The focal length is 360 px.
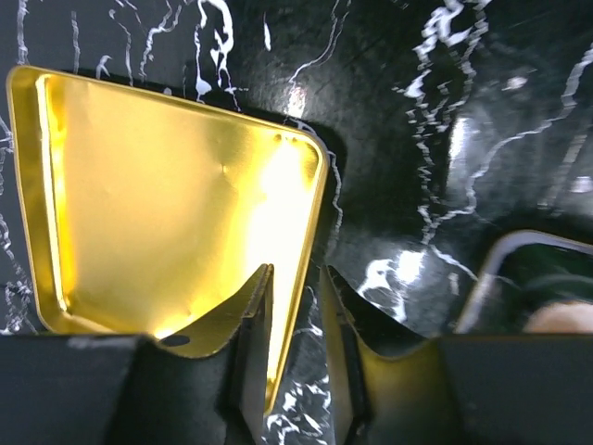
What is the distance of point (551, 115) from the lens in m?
0.137

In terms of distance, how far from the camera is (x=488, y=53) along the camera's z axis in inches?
5.36

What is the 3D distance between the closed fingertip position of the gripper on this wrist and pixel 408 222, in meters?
0.059

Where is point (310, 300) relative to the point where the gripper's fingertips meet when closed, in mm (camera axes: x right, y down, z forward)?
(8, 21, 49)

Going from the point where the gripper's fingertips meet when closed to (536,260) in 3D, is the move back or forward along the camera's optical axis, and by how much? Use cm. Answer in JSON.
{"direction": "back", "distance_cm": 2.2}

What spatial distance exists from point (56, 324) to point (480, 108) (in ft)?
0.956

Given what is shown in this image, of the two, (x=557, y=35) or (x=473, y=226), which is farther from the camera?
(x=473, y=226)

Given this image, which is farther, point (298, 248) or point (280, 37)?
point (298, 248)

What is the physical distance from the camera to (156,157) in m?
0.194

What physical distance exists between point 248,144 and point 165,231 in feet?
0.248

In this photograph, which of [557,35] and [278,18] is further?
[278,18]

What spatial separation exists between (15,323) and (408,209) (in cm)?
31.4

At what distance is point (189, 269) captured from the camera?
0.214 meters

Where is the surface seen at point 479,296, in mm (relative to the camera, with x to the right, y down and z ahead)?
(78, 30, 157)

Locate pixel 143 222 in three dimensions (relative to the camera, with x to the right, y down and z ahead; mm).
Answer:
(-92, -2, 212)

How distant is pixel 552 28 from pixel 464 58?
2.9 centimetres

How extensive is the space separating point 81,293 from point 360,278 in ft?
0.643

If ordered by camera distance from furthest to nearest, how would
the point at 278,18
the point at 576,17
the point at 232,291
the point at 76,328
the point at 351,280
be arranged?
the point at 76,328, the point at 232,291, the point at 351,280, the point at 278,18, the point at 576,17

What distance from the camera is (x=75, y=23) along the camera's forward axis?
7.14 inches

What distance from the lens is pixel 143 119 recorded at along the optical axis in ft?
0.617

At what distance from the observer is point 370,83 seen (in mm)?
152

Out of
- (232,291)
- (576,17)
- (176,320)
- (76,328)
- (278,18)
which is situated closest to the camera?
(576,17)

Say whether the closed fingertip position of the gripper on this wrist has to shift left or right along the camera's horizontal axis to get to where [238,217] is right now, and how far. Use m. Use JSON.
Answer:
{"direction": "left", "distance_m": 0.031}

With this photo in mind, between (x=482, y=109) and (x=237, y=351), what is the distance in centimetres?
13.2

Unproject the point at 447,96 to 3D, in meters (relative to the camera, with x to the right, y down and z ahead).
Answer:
(0.059, -0.052, 0.145)

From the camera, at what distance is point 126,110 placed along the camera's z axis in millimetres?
189

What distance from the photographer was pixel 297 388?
0.223 meters
